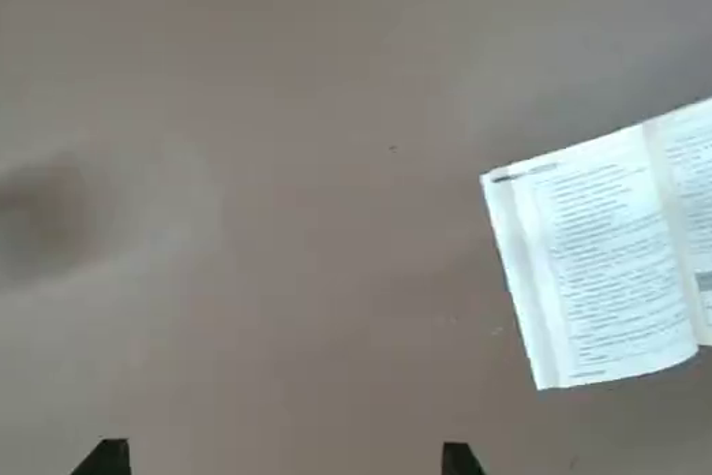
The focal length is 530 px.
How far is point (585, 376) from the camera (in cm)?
53.7
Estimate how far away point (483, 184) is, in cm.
53.6
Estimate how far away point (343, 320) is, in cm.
56.2
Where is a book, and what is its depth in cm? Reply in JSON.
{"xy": [622, 228], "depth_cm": 50.2}
